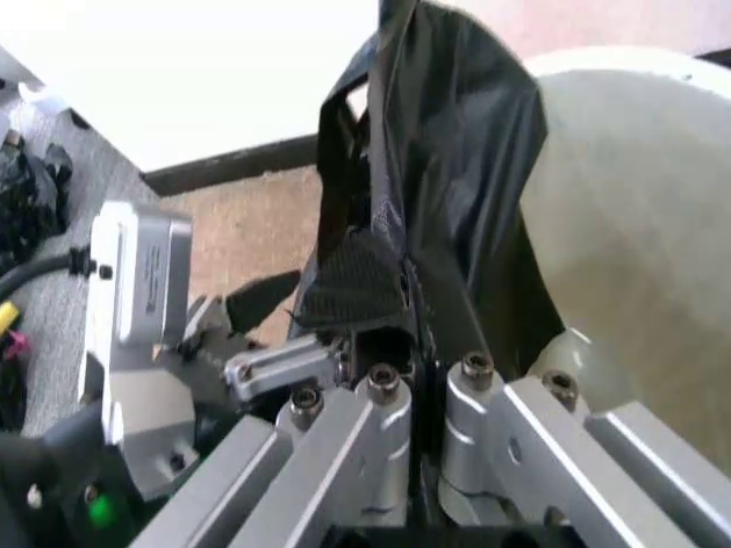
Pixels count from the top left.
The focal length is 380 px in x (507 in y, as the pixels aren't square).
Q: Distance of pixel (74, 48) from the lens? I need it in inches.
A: about 21.1 in
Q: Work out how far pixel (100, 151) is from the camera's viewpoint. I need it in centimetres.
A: about 94.7 cm
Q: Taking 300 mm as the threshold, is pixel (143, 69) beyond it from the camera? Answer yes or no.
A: yes
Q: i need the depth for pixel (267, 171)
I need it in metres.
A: about 0.685 m
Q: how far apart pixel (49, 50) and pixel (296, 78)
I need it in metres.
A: about 0.373 m
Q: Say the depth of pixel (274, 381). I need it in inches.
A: about 6.5 in
